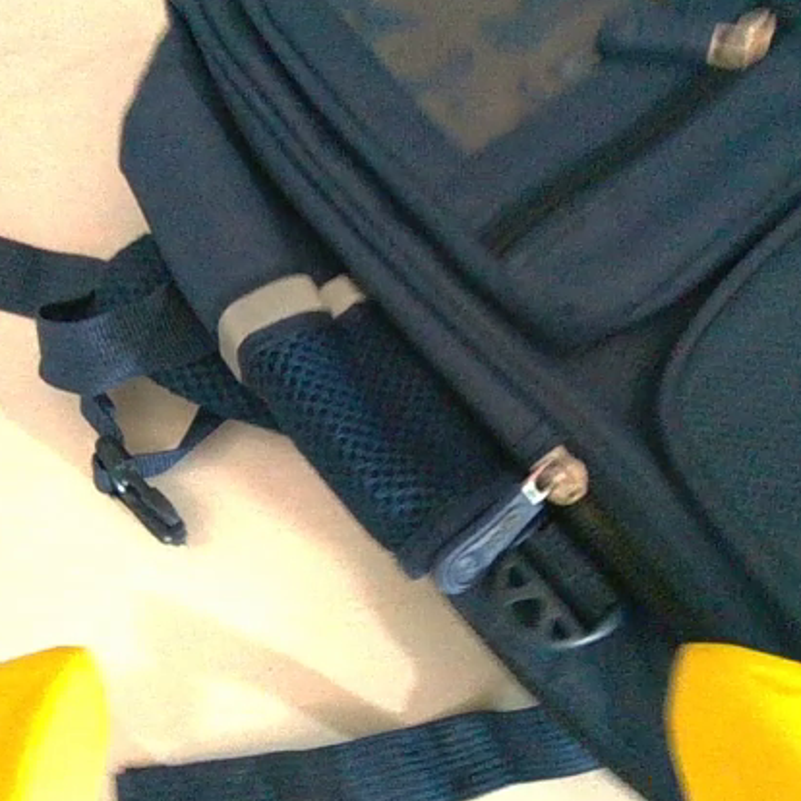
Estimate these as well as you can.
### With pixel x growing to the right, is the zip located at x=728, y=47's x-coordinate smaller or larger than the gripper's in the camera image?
larger

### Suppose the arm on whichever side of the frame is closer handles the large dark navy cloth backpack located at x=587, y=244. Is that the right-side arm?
yes

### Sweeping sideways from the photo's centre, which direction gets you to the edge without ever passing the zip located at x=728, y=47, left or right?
left

